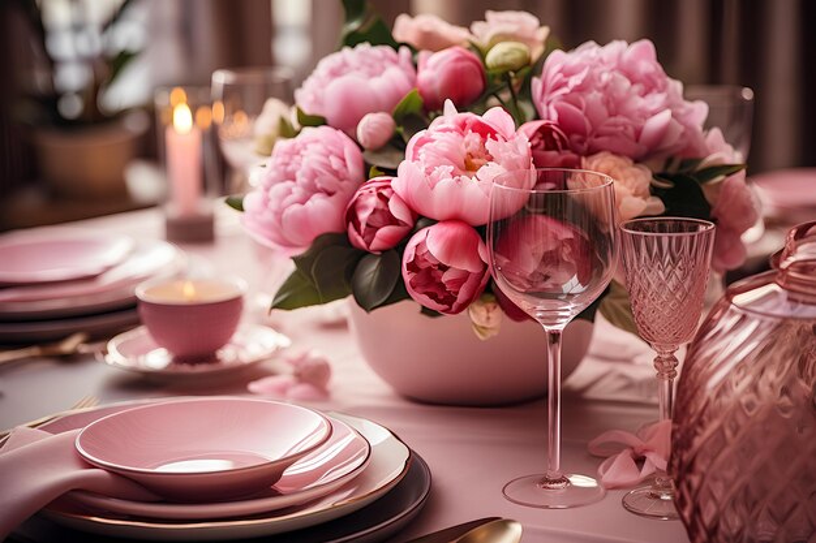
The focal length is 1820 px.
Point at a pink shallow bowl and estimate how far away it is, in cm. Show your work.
Pixel: (204, 445)
Edge pixels: (78, 451), (329, 435)
Apparent size = √((329 - 78)² + (451 - 435)²) = 252 px
Physical size ≈ 16.1 cm
Distance from the camera = focal length · physical size / apparent size = 1820 · 16.1 / 252 = 116.3 cm
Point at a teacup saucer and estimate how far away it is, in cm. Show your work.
Pixel: (170, 366)
Edge pixels: (104, 358), (290, 344)
Apparent size = √((290 - 104)² + (358 - 344)²) = 187 px
Physical size ≈ 15.2 cm
Distance from the camera = focal length · physical size / apparent size = 1820 · 15.2 / 187 = 147.9 cm
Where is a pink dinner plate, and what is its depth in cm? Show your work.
Pixel: (271, 499)
Edge pixels: (71, 499), (368, 460)
Apparent size = √((368 - 71)² + (499 - 460)²) = 300 px
Physical size ≈ 18.5 cm
Distance from the camera = focal length · physical size / apparent size = 1820 · 18.5 / 300 = 112.2 cm
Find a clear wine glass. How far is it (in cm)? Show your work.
Pixel: (553, 288)
Edge pixels: (553, 168), (553, 507)
Apparent size = 507 - 168 = 339 px
Physical size ≈ 21.2 cm
Distance from the camera = focal length · physical size / apparent size = 1820 · 21.2 / 339 = 113.8 cm
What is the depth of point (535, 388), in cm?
136.0
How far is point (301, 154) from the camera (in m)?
1.312
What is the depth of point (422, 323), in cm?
133.1
